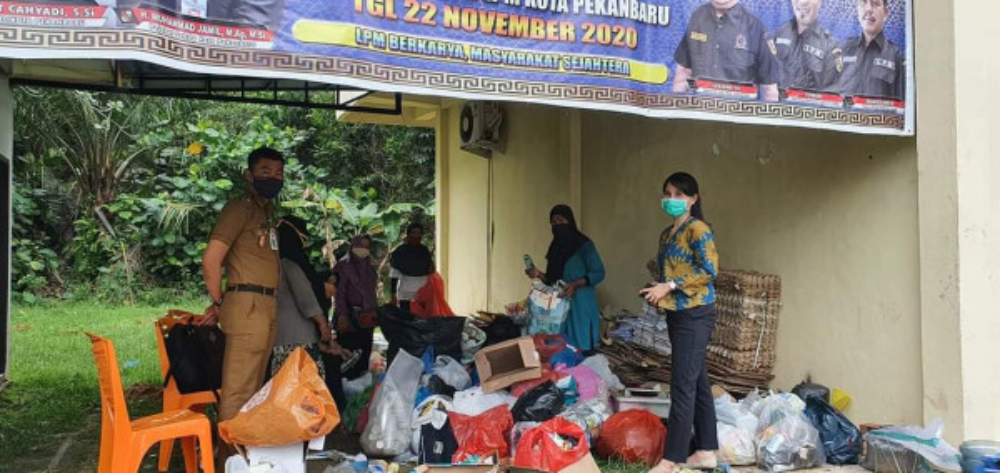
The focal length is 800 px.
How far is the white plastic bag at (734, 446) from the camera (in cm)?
492.2
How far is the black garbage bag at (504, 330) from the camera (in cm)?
706.2
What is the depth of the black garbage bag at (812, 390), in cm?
560.0
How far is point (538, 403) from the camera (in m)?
5.113
